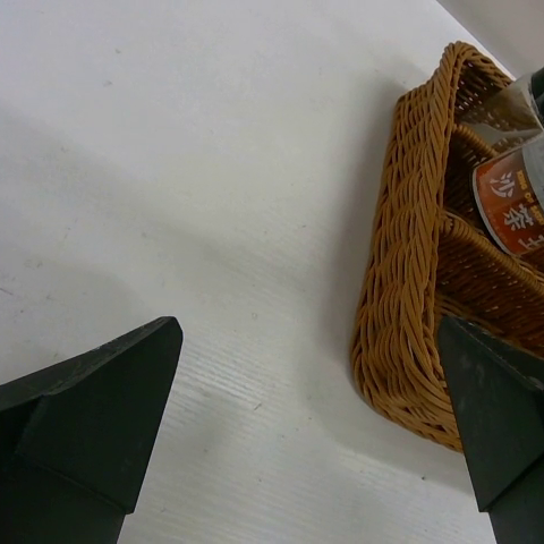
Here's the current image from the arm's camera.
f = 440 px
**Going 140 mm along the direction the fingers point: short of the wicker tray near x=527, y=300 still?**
No

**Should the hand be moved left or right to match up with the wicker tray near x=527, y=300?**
I'd say right.

